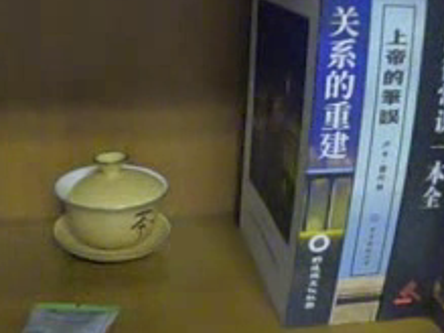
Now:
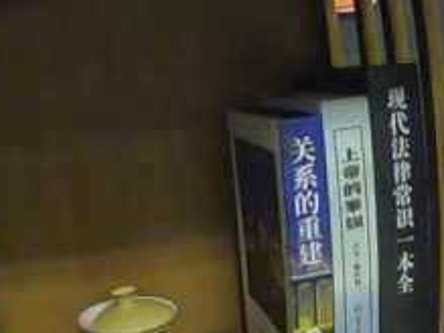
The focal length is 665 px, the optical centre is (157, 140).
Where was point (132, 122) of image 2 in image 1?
out of view
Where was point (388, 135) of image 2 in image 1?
out of view
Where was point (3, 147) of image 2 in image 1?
out of view
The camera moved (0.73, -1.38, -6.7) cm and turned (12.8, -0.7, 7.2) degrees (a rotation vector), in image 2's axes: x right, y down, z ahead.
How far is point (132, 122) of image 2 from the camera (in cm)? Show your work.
In image 1: out of view, so can't triangulate
Depth by eye ~ 59.3 cm
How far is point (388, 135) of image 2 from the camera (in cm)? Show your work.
In image 1: out of view, so can't triangulate
Depth by eye ~ 41.6 cm
